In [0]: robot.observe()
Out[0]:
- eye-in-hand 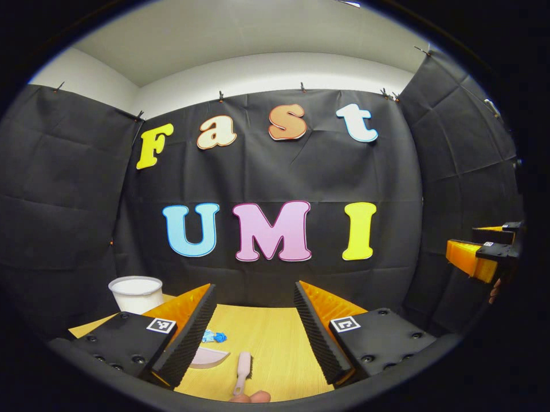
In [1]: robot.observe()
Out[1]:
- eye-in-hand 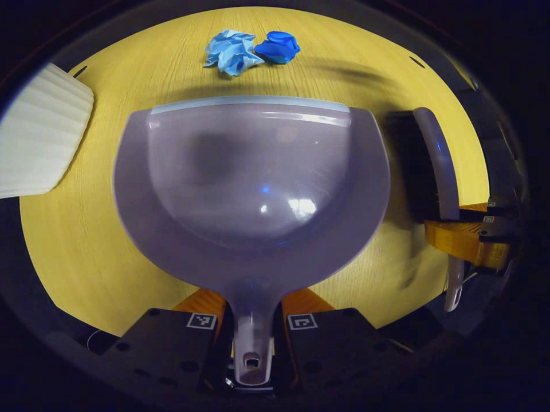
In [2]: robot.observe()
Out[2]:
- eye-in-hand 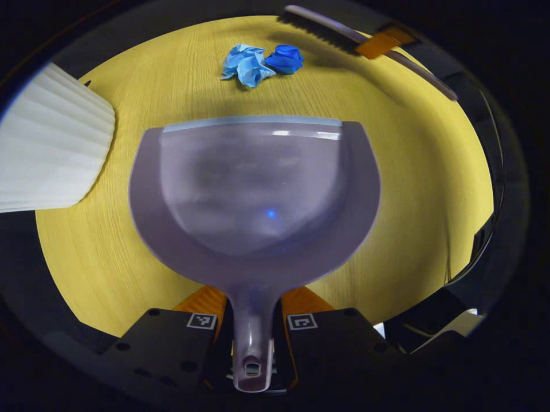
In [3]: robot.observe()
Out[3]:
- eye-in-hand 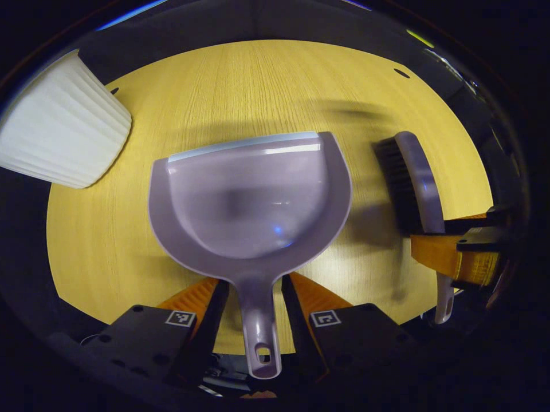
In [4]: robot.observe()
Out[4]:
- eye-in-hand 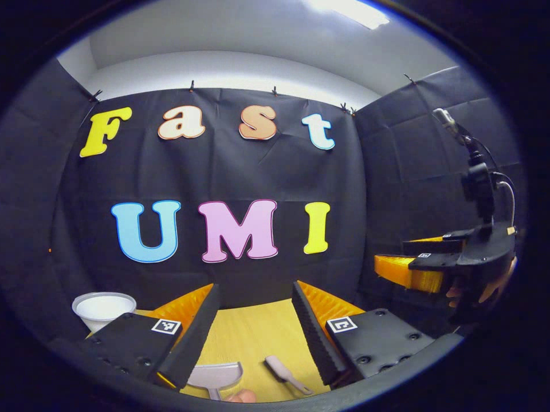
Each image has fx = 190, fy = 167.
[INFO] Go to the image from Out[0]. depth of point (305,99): 94.0 cm
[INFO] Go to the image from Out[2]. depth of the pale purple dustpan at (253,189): 16.2 cm
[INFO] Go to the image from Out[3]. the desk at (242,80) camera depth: 19.5 cm
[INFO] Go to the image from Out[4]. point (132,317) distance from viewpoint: 5.4 cm
